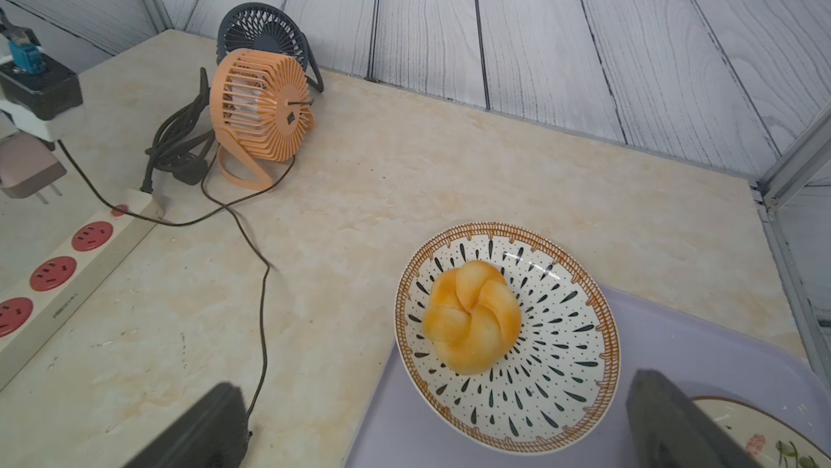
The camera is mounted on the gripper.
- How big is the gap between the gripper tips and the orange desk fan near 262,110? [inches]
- 15.4 in
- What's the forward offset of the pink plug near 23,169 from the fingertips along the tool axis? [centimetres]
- 22.7 cm
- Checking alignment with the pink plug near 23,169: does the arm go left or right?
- left
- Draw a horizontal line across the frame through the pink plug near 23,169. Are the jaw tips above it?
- no
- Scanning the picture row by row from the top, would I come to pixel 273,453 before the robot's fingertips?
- no
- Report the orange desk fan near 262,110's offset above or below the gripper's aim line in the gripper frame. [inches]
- down: 1.2 in
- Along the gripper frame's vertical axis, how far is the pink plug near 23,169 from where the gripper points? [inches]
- down: 1.8 in
